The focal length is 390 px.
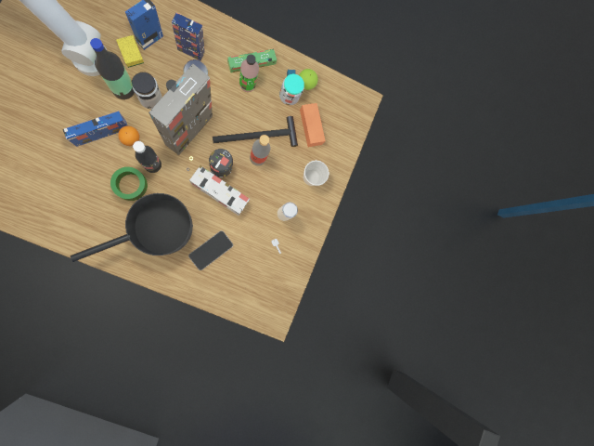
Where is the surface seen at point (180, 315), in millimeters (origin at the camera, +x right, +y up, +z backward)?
(-586, -464, -1954)

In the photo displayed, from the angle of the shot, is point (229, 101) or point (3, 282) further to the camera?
point (3, 282)

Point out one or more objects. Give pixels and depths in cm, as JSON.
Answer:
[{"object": "bottle", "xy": [249, 73], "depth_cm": 130.2}, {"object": "jar", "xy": [221, 163], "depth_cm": 129.2}, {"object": "box", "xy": [219, 190], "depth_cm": 132.4}]

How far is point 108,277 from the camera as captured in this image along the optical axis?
6.251 feet

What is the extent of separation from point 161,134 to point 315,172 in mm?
555

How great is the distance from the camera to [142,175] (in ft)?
4.27

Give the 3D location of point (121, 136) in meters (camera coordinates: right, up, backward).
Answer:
(-0.584, 0.288, -1.290)

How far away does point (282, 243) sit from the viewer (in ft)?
4.66

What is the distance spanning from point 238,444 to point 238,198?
4.445 ft

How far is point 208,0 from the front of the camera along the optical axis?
211.0 cm

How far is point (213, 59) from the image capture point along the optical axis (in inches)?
56.18

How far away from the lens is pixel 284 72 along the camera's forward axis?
1.47m

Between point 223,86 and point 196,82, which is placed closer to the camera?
point 196,82

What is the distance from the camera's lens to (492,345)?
226.5 centimetres

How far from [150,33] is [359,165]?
1261mm

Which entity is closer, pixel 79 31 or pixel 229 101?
pixel 79 31

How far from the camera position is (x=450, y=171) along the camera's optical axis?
2.30m

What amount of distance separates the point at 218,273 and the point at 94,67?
2.673 ft
